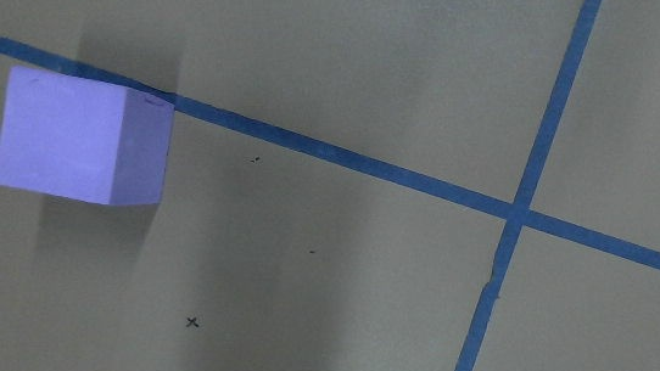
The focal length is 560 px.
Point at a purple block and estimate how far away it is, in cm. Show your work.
Pixel: (82, 139)
Edge pixels: (73, 197), (96, 80)
Size in pixels = sqrt((96 - 73)**2 + (197 - 80)**2) = 119 px
True size ~ 5.9 cm
Distance = focal length * true size / size in pixels = 560 * 5.9 / 119 = 27.8 cm
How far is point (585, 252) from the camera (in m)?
0.34
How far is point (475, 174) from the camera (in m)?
0.34
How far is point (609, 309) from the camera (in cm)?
33.9
